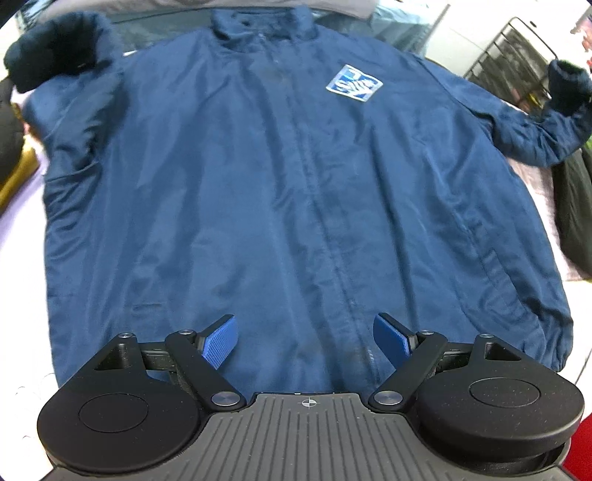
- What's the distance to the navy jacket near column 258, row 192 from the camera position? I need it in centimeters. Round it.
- It's about 23 cm away.
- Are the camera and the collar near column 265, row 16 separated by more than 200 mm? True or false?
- True
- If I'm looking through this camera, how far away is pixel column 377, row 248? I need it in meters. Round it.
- Somewhere near 0.24 m.
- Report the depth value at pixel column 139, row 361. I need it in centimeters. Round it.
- The depth is 7 cm.
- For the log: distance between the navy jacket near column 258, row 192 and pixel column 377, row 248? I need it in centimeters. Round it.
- It comes to 11 cm.
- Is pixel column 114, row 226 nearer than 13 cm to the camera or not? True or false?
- False
